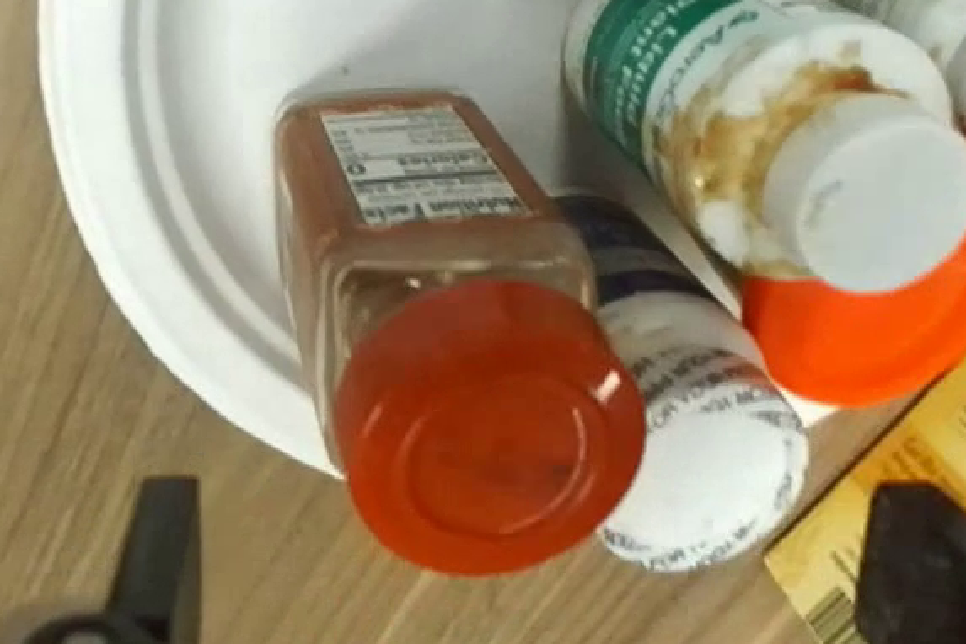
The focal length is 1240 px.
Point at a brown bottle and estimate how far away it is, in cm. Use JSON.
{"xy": [472, 388], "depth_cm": 16.9}
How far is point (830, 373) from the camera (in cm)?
23.5
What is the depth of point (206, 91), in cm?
25.2
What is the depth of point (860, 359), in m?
0.231
